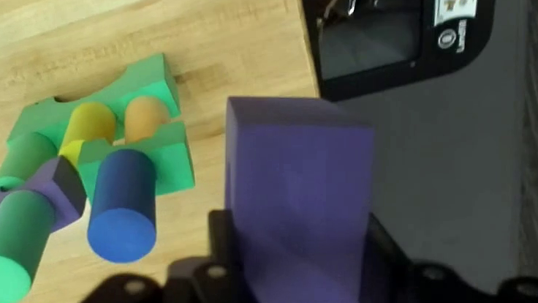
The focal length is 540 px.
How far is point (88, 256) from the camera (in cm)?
65.2
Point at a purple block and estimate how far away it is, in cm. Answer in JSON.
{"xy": [300, 182], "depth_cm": 14.7}
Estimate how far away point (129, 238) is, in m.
0.29
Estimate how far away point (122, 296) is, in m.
0.11
